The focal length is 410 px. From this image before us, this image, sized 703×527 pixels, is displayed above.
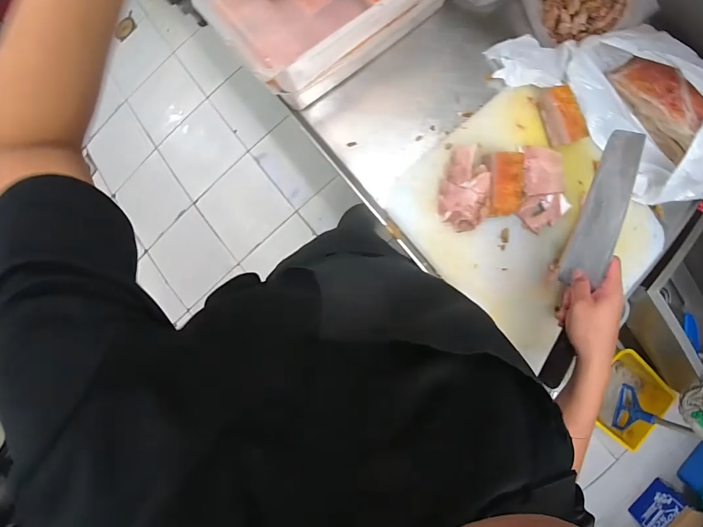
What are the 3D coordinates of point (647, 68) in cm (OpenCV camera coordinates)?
(48.8, -30.1, 47.6)

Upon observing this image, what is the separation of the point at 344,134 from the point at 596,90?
42.6 centimetres

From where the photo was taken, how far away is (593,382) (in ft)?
1.23

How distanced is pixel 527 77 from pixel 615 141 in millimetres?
206

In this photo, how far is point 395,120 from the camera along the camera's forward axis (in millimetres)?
607

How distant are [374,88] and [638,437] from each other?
150.4cm

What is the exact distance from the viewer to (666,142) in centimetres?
52.6

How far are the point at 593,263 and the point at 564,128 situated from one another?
0.21m

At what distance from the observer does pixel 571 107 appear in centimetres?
48.5

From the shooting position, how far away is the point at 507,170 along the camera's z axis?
1.706ft

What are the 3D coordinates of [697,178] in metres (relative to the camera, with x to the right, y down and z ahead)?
(0.550, -0.110, 0.461)

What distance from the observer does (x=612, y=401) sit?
125.8 centimetres

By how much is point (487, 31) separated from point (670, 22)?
0.39 meters

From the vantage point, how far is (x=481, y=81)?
614mm

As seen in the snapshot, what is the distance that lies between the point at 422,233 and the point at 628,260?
0.35m

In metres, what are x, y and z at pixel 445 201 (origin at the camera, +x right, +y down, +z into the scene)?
(0.135, -0.087, 0.564)

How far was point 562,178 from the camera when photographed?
0.55 m

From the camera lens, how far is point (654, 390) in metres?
1.18
